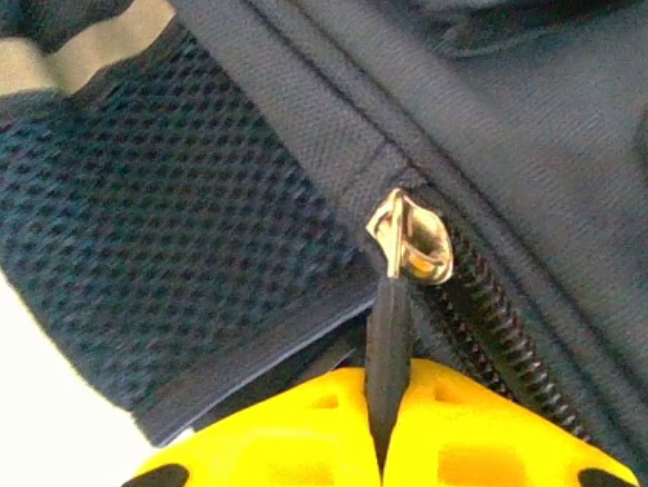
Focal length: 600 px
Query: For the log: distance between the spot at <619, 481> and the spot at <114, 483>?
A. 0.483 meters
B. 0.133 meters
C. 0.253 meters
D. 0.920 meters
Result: B
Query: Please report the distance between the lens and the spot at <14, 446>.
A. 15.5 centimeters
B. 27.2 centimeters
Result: A
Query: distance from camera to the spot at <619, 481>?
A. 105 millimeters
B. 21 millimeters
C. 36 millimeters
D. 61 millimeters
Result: D
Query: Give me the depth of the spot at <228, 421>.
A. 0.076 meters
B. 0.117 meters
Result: A
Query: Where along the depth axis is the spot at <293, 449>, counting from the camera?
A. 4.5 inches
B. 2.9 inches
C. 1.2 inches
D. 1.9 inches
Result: B
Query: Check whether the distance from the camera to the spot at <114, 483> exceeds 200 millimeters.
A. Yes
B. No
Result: B
